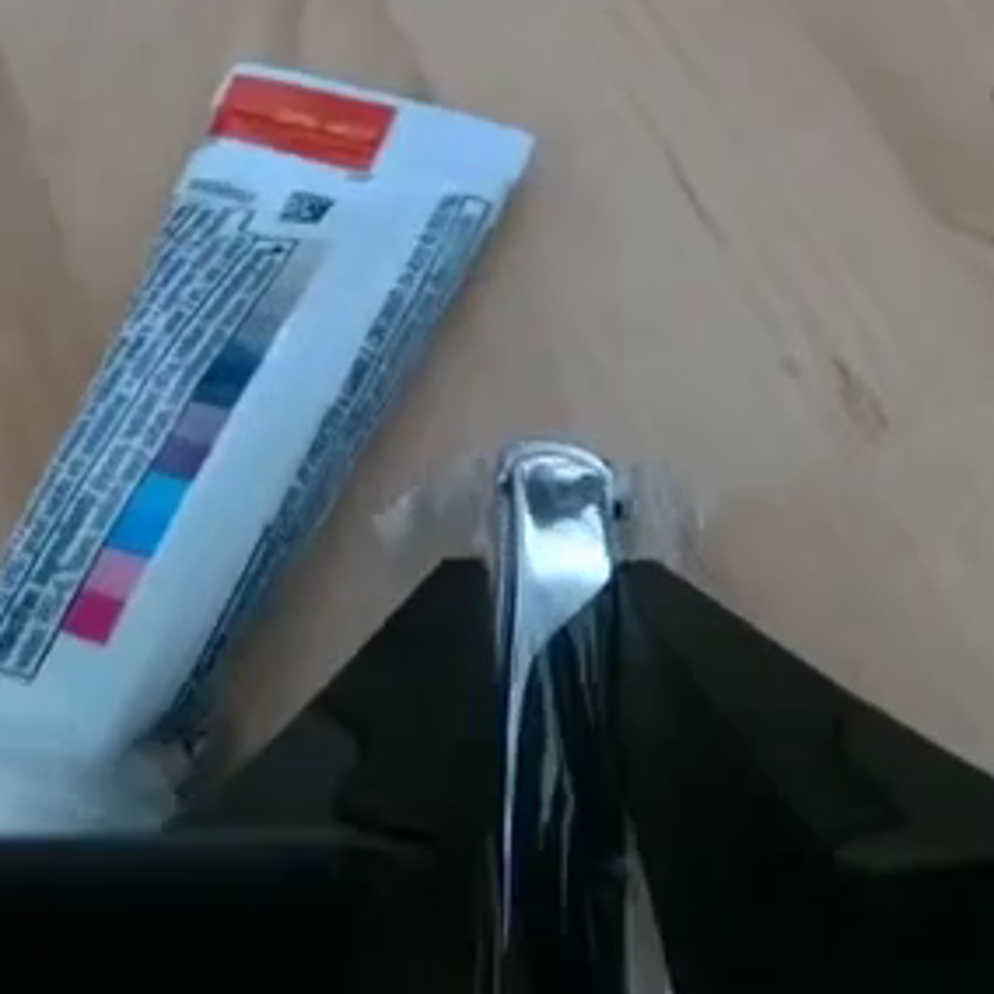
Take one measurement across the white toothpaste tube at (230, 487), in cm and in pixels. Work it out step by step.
Actual size ≈ 2.1 cm
Opposite edges: (77, 414), (317, 529)
Size in pixels = √((317 - 77)² + (529 - 414)²) = 266 px
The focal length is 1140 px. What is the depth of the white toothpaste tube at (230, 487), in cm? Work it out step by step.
Distance = focal length × actual size / size in pixels = 1140 × 2.1 / 266 = 9.0 cm
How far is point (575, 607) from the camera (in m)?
0.095
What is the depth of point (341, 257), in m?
0.096
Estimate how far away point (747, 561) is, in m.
0.101
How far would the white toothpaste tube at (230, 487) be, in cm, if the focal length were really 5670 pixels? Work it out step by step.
Distance = focal length × actual size / size in pixels = 5670 × 2.1 / 266 = 44.8 cm
